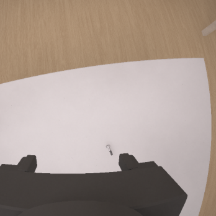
What is the depth value of the spot at pixel (x=16, y=131) (meters)?
0.389
How far off is the bolt seen at (x=109, y=149) from whoever took this picture (meters)?
0.392
So is the spot at pixel (x=36, y=171) further from the camera than 0.2 metres, would you say? Return a boolean.
True
Can you estimate how far the spot at pixel (x=158, y=131) is from the bolt seen at (x=109, y=149) (meters)?
0.139
